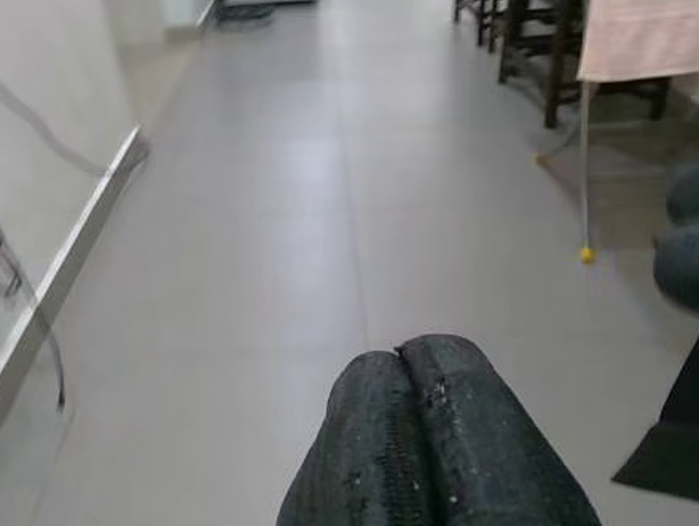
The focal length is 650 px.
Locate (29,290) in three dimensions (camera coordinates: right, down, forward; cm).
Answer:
(-59.9, 5.3, 122.0)

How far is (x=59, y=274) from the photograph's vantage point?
4.415ft

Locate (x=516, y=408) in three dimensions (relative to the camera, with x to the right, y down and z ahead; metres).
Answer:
(0.020, 0.017, 0.076)

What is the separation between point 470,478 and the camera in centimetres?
6.3

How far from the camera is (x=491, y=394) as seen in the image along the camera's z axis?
76 millimetres

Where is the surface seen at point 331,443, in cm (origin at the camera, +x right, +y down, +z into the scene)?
(-0.2, 2.0, 7.0)

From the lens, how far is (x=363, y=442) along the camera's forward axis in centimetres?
6.7

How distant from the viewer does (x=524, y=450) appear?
0.067 m

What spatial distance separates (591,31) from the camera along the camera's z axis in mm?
960

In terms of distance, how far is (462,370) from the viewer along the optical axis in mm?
80

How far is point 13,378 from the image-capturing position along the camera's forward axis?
1129mm

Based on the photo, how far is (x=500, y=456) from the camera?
0.214ft
